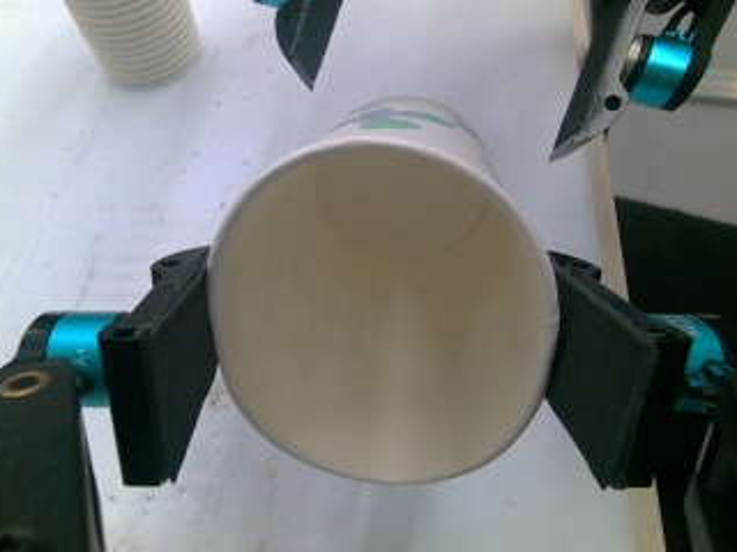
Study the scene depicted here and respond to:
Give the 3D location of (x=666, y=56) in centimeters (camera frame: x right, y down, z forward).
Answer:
(6.9, -5.2, 12.3)

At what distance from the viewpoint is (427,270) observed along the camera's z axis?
0.158 metres

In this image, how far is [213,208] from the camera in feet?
0.905

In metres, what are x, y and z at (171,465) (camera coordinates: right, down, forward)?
(-0.032, 0.030, 0.077)

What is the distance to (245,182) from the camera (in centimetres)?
28.4

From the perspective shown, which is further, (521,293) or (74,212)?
(74,212)

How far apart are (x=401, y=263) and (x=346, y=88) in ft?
0.644

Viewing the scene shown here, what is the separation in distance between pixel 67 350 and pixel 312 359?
0.052m

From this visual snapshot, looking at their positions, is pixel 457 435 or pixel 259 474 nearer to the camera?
pixel 457 435

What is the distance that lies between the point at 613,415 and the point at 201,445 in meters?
0.184

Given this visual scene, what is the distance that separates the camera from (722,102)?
109.9cm

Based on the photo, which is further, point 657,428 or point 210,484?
point 210,484

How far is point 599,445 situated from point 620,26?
0.316ft

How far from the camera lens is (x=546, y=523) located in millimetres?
200

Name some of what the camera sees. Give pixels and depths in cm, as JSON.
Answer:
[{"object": "paper cup", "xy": [378, 311], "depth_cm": 14.0}]

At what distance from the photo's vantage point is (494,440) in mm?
93

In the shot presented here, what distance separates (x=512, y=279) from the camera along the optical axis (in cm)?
10.5

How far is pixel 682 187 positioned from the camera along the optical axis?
99.9 cm
